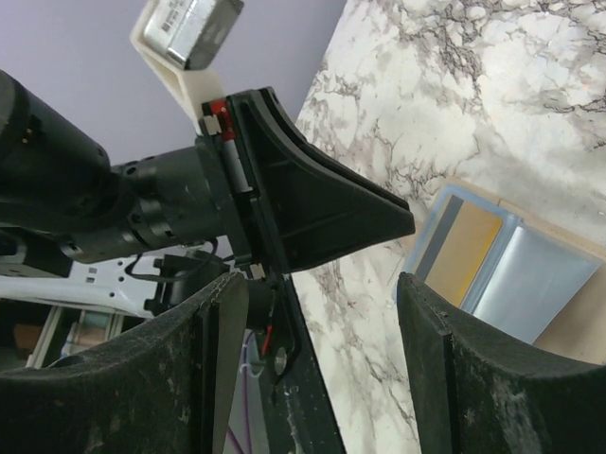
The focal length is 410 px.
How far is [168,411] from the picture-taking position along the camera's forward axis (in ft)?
0.267

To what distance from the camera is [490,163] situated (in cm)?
26.0

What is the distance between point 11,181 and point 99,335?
2703 millimetres

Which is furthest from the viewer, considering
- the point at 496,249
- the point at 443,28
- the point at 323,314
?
the point at 323,314

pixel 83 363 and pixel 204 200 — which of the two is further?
pixel 204 200

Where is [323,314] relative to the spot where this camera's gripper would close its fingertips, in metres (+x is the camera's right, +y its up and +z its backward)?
(0.015, -0.070, -0.272)

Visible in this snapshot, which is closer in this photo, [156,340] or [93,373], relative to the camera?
[93,373]

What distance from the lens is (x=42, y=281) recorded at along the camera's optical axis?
1.419 feet

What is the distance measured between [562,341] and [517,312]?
0.097ft

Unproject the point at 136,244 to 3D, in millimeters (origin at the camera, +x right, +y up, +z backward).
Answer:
(-97, -10, -249)

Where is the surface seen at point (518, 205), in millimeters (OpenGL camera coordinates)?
(127, 13, -233)

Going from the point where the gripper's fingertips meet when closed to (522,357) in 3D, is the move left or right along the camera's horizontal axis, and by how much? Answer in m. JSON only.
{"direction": "right", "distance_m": 0.031}

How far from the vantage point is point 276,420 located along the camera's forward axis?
457 mm

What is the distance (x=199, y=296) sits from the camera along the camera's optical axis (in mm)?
118

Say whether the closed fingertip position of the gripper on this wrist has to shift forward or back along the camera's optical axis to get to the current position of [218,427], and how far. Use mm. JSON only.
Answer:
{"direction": "back", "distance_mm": 36}

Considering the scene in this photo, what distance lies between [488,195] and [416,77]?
0.161 m

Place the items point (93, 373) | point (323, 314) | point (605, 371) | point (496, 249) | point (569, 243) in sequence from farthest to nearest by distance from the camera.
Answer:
point (323, 314) > point (496, 249) > point (569, 243) > point (93, 373) > point (605, 371)

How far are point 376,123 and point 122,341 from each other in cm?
36.7

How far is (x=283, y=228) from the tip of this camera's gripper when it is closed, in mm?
84

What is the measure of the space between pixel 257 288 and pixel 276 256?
0.944 feet

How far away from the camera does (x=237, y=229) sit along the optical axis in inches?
8.76

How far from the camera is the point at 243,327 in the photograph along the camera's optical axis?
0.145 meters

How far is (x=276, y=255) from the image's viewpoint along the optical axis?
22.8cm

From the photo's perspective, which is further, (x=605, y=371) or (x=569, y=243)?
(x=569, y=243)

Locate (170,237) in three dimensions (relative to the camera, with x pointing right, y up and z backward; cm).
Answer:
(-7.6, -0.6, -24.5)

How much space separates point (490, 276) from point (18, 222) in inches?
10.09

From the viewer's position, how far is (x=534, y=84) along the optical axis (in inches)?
9.51
